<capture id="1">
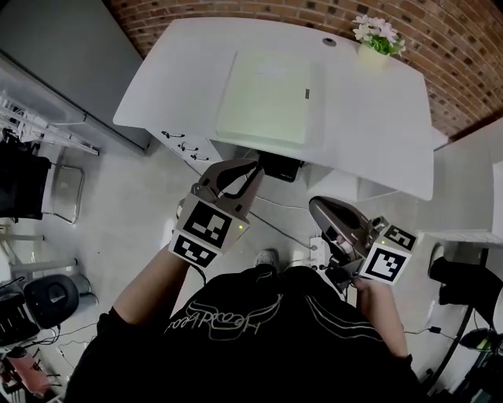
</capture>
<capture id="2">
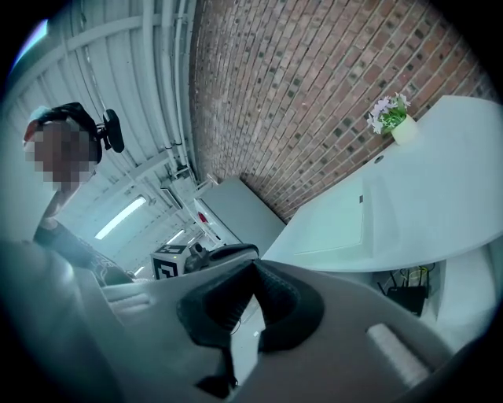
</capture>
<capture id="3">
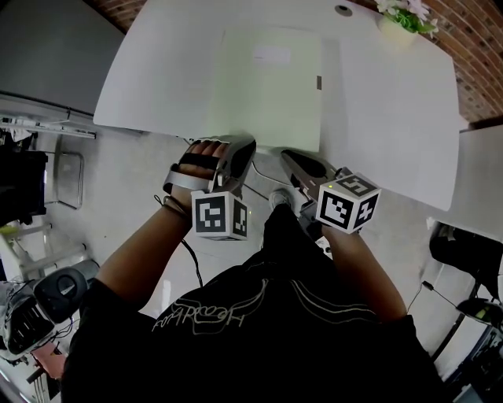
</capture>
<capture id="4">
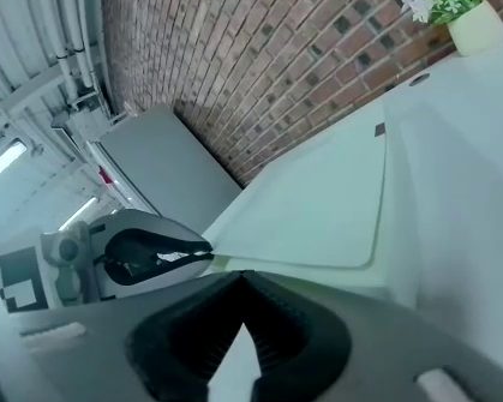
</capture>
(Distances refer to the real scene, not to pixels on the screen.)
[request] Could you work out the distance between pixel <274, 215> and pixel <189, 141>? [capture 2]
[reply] about 1.84 m
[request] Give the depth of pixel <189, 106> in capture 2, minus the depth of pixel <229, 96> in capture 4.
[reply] 0.43 m
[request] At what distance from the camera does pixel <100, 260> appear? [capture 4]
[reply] about 0.12 m
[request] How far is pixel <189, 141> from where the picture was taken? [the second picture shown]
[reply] about 1.80 m
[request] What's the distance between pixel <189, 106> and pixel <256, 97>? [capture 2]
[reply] about 1.10 m
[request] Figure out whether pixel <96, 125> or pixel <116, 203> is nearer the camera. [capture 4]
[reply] pixel <96, 125>
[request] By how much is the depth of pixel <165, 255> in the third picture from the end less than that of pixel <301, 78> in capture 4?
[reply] 0.38 m
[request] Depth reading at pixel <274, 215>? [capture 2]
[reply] about 1.30 m
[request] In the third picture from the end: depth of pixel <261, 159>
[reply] about 1.03 m
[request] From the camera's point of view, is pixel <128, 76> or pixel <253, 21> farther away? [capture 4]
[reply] pixel <128, 76>
